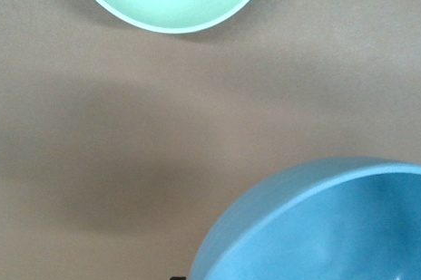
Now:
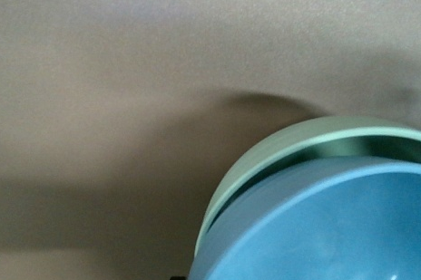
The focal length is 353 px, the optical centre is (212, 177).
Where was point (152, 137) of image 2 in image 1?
hidden
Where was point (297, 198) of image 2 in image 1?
moved
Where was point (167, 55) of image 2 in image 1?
hidden
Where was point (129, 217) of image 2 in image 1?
hidden
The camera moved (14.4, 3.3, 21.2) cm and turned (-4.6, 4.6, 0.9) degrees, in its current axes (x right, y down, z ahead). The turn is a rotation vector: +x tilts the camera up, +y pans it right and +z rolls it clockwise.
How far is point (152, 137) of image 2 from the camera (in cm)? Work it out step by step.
Same point in image 1: hidden, so can't triangulate
Depth by eye ≈ 17.2 cm
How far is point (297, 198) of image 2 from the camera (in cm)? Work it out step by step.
Same point in image 1: it moved, so can't triangulate
Depth by eye ≈ 11.1 cm
